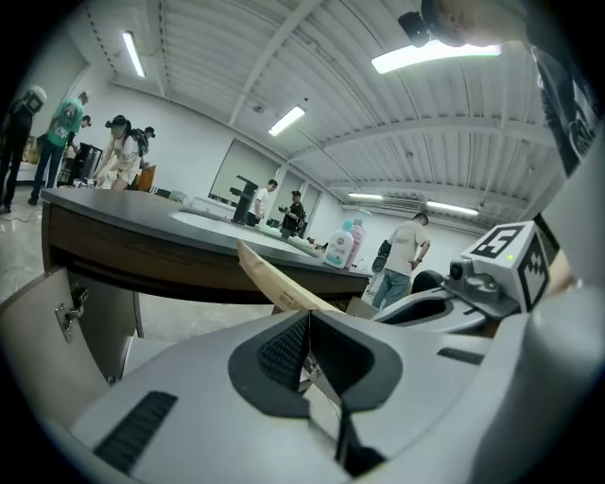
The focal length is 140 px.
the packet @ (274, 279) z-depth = 12 centimetres
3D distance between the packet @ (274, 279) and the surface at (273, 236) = 54 centimetres
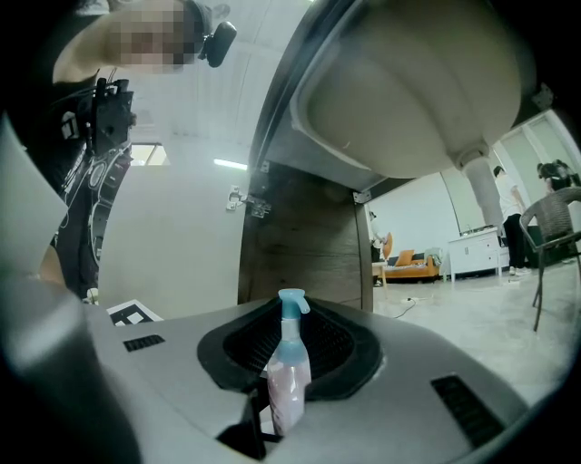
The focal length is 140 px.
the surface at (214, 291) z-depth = 24 centimetres
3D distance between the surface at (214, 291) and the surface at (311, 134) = 40 centimetres
